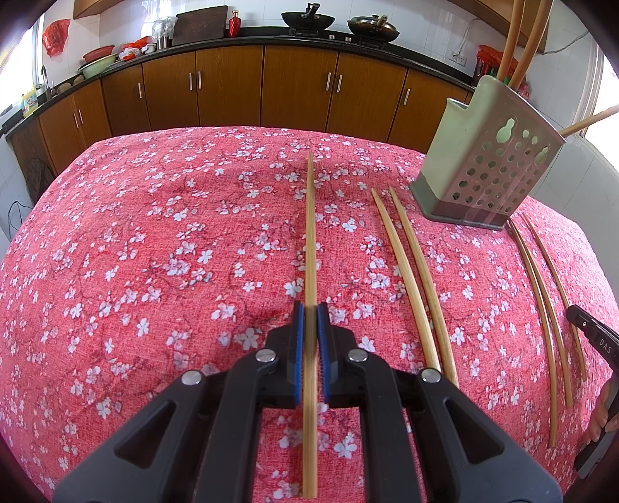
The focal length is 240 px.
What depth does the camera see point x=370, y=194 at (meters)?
0.204 meters.
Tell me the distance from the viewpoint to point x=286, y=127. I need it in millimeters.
1222 millimeters.
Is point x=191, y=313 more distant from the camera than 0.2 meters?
No.
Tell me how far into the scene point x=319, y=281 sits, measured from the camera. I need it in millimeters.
141 millimeters.
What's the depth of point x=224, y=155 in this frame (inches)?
8.6 inches.
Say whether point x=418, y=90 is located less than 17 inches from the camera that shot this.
No.
